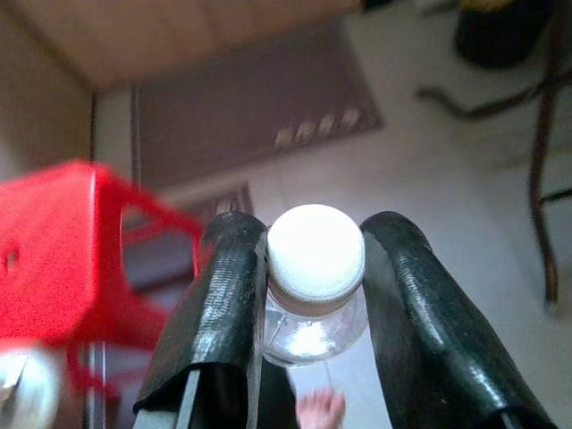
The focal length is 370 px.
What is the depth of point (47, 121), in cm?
92.2
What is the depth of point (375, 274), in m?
0.080
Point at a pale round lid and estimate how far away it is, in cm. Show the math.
Position in the image: (316, 248)
Edge pixels: (315, 205), (315, 315)
Apparent size = 315 - 205 = 110 px
Actual size ~ 2.7 cm
Depth = focal length * actual size / apparent size = 370 * 2.7 / 110 = 9.1 cm
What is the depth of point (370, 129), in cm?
96.8
